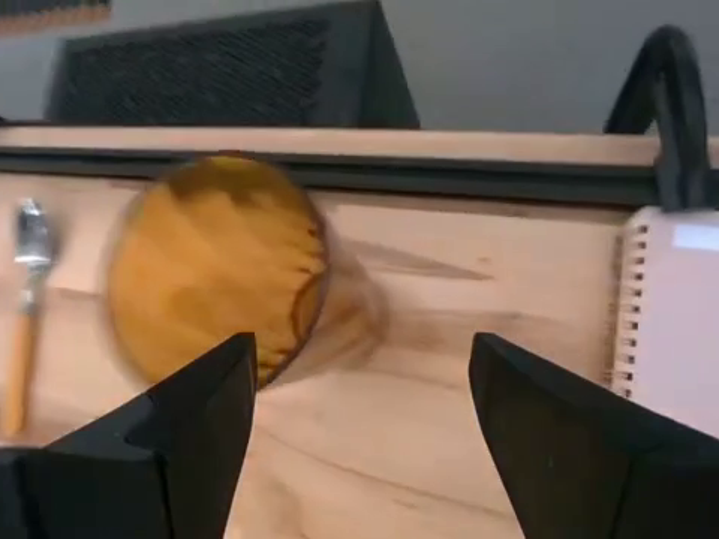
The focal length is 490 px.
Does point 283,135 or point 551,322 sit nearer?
point 551,322

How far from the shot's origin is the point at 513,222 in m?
0.30

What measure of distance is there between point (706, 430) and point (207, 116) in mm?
692

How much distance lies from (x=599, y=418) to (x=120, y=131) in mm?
418

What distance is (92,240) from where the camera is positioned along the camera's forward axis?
0.39 m

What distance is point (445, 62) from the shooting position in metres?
1.27

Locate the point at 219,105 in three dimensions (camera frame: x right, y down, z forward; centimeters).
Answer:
(-21.2, -24.7, 71.7)

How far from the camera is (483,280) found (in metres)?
0.30

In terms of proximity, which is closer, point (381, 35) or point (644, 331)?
point (644, 331)

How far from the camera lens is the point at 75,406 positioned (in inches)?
14.07

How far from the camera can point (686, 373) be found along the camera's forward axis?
251mm

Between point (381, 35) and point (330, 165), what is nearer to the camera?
point (330, 165)

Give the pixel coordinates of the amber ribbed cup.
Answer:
[217,267]

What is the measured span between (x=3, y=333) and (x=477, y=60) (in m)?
1.20

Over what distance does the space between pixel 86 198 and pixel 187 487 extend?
40.5 cm

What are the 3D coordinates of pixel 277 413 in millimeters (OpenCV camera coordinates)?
(-54, 95, 314)

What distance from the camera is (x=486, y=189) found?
300 millimetres

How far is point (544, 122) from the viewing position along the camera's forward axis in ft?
3.87
